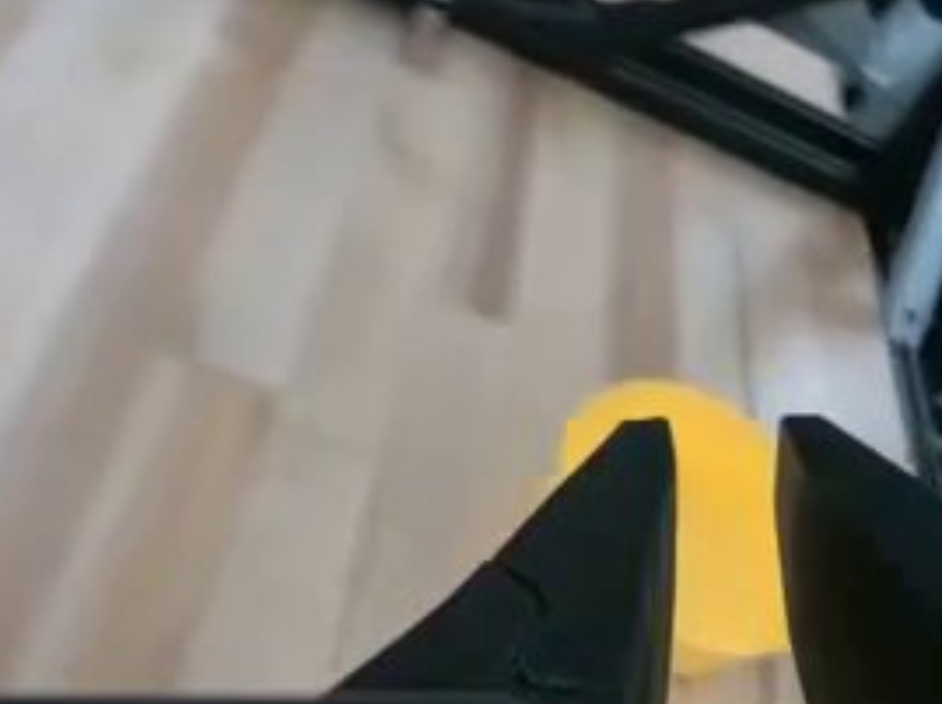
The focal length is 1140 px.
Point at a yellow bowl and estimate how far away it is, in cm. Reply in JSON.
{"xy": [730, 628], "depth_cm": 44.1}
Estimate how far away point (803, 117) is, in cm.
75.8
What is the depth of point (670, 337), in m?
0.570
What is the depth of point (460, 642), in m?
0.064
